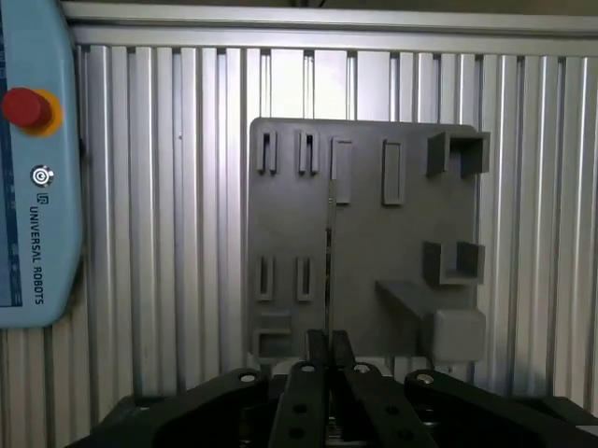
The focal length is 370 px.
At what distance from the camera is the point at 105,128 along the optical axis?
328 mm

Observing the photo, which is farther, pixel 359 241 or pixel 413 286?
pixel 359 241

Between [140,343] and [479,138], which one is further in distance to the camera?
[140,343]

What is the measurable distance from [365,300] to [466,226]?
11.6cm

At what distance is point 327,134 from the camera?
0.329 meters

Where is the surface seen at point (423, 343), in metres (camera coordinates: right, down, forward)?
(0.074, 0.069, 0.217)

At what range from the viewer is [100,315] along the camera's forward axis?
0.334m

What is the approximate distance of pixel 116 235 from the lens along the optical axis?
332 millimetres

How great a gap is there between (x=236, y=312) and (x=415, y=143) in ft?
0.740

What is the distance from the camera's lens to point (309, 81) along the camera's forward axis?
13.30 inches

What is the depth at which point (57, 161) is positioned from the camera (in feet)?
0.947

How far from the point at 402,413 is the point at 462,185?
0.978 ft

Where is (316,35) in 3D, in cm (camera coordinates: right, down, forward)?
(1.6, -17.7, 33.4)

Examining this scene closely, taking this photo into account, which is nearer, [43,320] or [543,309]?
[43,320]

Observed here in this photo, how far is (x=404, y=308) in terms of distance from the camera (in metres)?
0.257

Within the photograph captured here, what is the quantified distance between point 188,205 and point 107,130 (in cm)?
9.9

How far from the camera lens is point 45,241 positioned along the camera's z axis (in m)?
0.293

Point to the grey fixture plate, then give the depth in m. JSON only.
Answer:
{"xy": [374, 243], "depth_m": 0.336}
